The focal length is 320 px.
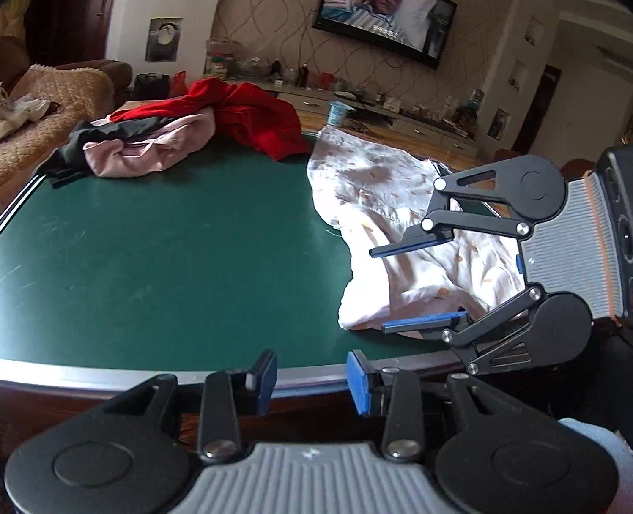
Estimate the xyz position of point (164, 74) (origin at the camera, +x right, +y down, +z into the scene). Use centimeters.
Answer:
(-110.3, -136.7, 182.8)

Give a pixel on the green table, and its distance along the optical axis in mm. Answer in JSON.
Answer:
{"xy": [161, 249], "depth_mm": 284}

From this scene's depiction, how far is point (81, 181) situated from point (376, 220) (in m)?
0.406

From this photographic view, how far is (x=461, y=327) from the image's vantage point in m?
0.182

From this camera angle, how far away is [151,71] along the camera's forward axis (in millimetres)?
1788

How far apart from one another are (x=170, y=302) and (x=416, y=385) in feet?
0.705

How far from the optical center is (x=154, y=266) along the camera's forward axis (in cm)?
26.4

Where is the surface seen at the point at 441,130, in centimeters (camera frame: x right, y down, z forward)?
(105.6, -109.2, 237.0)

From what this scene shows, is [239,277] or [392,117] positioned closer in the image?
[239,277]

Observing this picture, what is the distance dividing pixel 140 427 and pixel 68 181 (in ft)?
1.463

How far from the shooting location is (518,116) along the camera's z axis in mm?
2676

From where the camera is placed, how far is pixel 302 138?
0.559 meters

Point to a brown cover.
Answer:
(21,127)

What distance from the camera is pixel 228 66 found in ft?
6.007

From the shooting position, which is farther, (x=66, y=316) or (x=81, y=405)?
(x=66, y=316)

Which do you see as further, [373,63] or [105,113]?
[373,63]

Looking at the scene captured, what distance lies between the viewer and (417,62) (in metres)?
2.244

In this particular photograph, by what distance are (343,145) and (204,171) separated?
0.354 metres

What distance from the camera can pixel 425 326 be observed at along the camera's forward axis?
198mm
